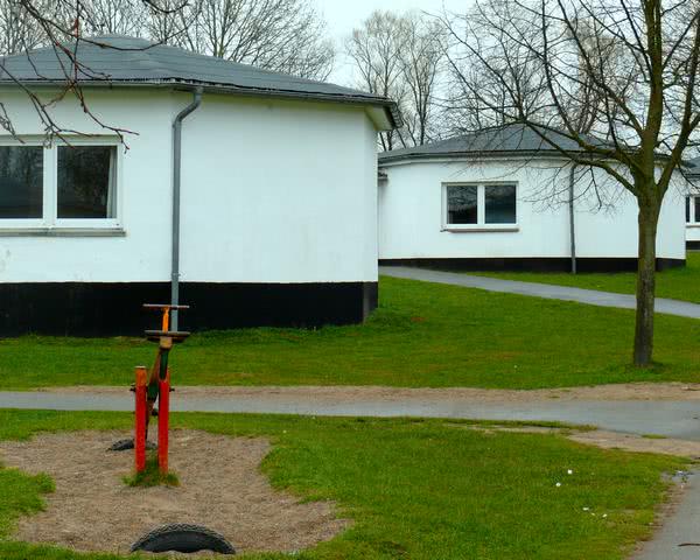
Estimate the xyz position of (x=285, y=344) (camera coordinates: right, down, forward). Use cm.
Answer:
(-104, 104, 1961)

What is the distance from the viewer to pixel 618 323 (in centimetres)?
2238

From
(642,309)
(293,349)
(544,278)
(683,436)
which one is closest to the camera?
(683,436)

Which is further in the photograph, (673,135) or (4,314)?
(4,314)

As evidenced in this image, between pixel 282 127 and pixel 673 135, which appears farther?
pixel 282 127

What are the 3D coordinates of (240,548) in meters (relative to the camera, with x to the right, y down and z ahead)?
(-0.63, 1.54, 6.97)

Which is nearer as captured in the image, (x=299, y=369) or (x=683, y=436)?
(x=683, y=436)

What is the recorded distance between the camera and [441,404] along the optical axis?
13781 mm

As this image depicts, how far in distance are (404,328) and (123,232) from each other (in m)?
5.26

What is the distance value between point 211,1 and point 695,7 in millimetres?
35470

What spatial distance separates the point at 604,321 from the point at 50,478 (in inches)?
613

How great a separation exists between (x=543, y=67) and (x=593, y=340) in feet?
20.0

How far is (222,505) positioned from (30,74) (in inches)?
518

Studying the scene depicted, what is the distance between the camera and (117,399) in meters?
14.0

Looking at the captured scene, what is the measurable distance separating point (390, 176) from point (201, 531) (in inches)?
1154

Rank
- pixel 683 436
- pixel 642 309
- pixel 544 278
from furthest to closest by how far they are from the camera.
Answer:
pixel 544 278 → pixel 642 309 → pixel 683 436

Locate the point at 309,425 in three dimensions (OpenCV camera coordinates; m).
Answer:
(-0.39, 1.42, 11.88)

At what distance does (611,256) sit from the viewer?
111 ft

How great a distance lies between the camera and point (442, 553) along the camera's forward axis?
654 centimetres

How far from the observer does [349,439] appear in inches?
425

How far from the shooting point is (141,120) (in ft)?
64.8

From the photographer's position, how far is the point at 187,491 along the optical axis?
8.71 metres

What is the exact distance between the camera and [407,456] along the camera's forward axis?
985 centimetres
